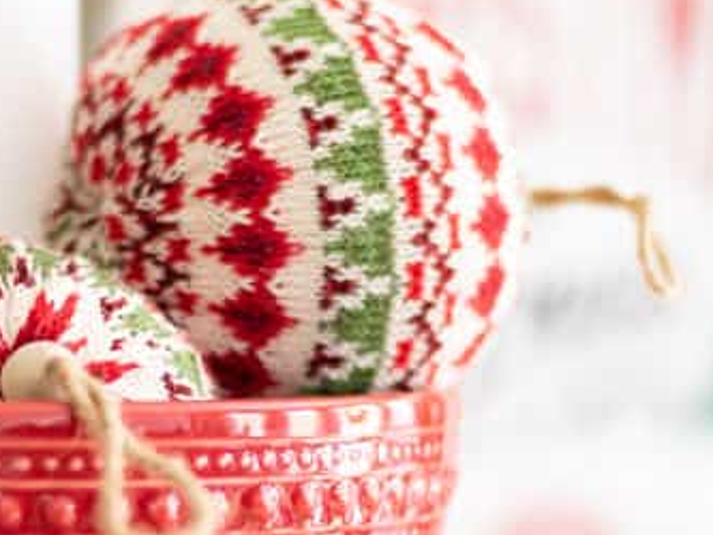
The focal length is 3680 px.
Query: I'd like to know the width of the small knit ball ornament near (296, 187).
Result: 10.0 cm
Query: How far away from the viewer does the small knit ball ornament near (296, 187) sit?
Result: 76.4 cm
